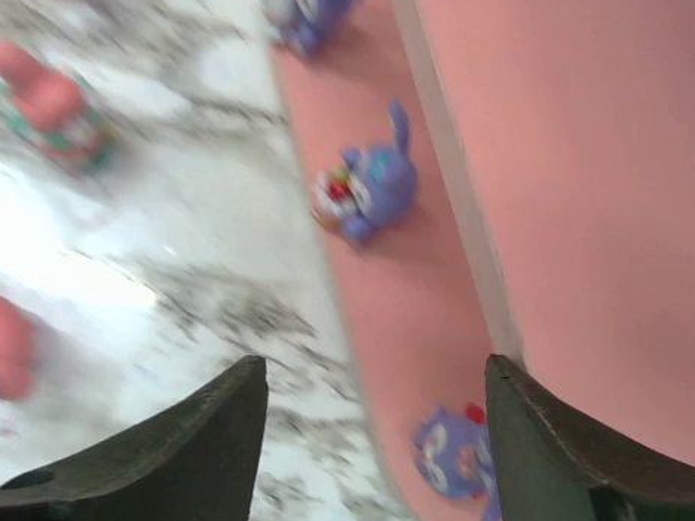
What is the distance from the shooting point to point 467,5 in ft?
0.505

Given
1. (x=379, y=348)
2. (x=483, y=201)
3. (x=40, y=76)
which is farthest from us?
(x=379, y=348)

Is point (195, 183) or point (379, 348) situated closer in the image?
point (379, 348)

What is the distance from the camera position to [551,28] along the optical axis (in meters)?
0.155

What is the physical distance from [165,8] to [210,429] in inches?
12.27

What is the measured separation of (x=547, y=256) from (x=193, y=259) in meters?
0.221

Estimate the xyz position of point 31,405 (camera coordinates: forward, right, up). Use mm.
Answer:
(289, -151, -70)

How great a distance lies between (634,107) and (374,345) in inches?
7.09

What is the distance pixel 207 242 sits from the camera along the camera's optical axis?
323 mm

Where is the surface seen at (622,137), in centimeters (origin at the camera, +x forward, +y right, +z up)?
(15.2, 7.4, 3.3)

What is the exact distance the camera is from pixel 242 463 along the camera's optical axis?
12.4 cm

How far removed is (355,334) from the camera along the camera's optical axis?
30.0 cm

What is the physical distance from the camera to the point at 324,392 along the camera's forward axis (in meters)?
0.316

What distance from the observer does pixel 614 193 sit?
0.489 feet

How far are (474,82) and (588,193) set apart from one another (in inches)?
1.63

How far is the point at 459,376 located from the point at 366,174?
4.60 inches

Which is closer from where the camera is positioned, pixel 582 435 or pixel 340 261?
pixel 582 435

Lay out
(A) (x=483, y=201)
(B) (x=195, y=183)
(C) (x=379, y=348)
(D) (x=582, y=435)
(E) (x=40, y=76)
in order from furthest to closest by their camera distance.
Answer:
(B) (x=195, y=183)
(C) (x=379, y=348)
(E) (x=40, y=76)
(A) (x=483, y=201)
(D) (x=582, y=435)

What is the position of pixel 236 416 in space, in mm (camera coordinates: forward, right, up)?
(122, -23, -32)

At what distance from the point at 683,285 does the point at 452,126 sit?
75 millimetres

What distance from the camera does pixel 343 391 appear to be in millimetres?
319

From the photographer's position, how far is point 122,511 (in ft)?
0.238

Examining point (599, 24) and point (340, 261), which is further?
point (340, 261)
